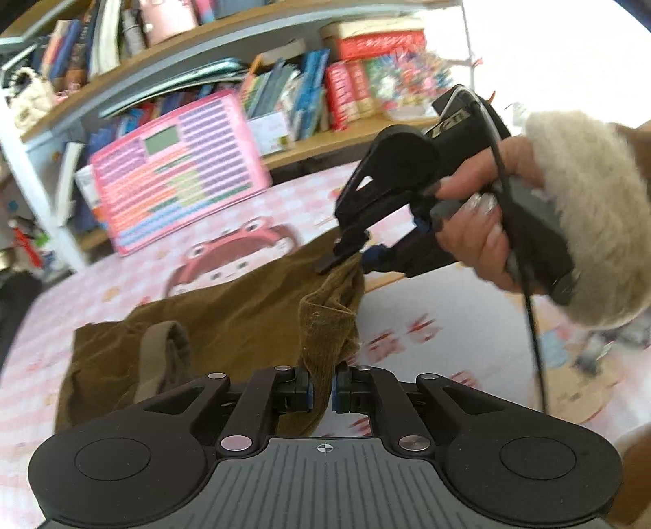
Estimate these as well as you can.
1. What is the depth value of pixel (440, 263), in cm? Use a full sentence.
Seen from the camera, pixel (440, 263) lies at a depth of 23.5 centimetres.
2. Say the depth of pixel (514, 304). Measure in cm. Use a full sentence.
From the lens, pixel (514, 304) is about 24.0 centimetres away.
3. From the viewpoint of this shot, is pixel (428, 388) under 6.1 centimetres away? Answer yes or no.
no
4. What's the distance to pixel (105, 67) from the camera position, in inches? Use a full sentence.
In this image, the depth of pixel (105, 67) is roughly 11.6 inches.
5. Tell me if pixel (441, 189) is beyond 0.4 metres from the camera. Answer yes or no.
no
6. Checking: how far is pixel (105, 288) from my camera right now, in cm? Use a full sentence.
The distance between the lens and pixel (105, 288) is 41.8 centimetres.
